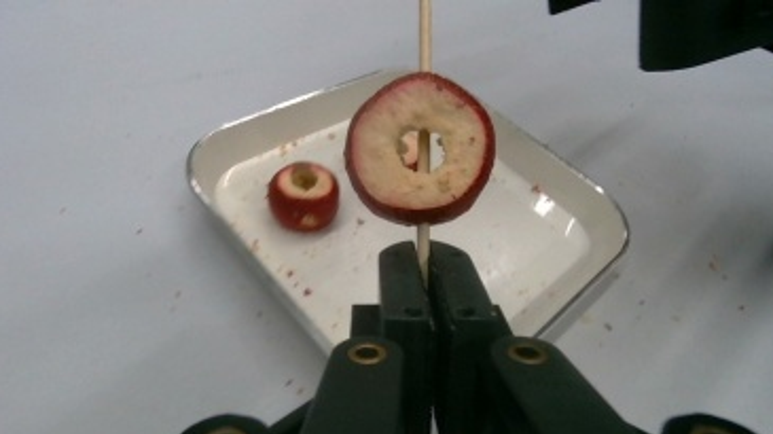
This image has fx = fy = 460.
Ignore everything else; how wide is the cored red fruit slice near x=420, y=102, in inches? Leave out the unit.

1.0

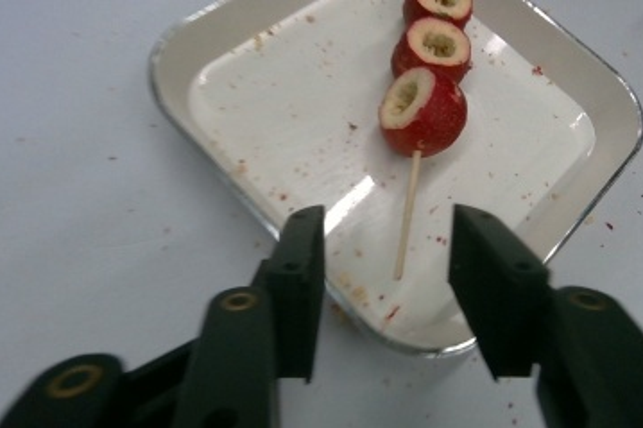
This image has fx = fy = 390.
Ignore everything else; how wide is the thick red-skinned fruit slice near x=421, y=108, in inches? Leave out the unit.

1.1

